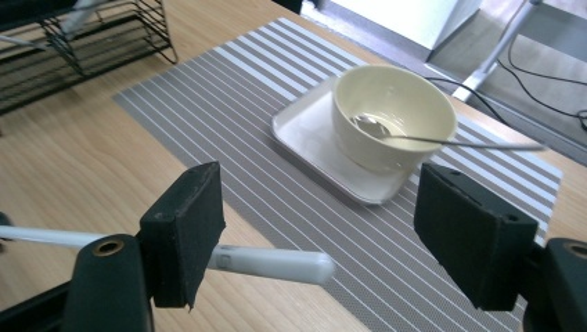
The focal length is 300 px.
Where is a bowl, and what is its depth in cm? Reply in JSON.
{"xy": [380, 91], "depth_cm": 33.6}
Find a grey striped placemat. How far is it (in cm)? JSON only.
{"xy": [206, 107], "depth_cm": 34.9}
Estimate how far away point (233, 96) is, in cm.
36.5
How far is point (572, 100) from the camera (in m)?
1.555
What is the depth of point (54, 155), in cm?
28.7
